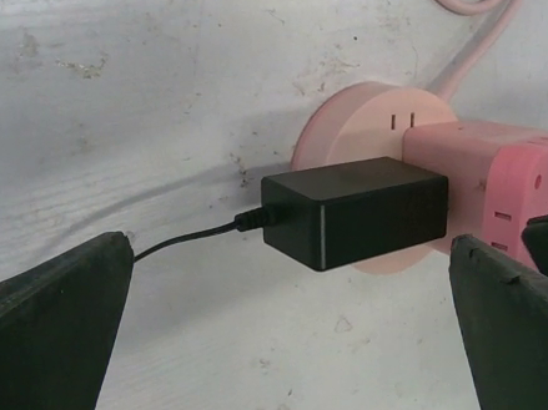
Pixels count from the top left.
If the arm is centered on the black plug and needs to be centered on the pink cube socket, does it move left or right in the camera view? right
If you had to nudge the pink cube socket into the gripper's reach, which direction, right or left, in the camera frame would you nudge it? left
